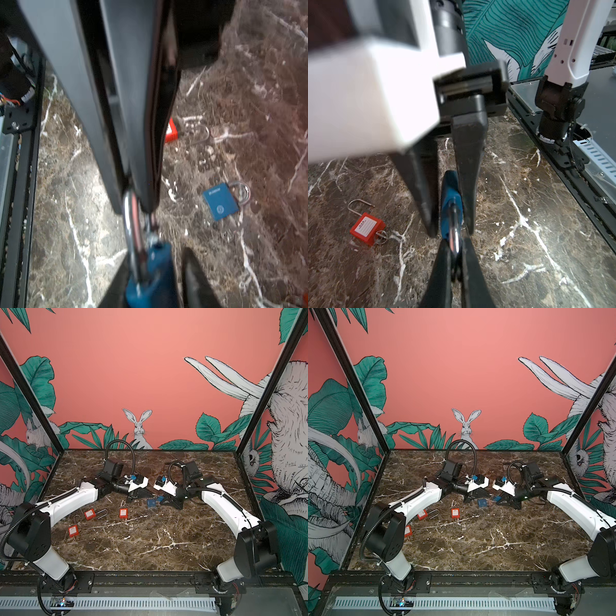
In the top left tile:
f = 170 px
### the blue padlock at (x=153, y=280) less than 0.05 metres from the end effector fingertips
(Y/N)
Y

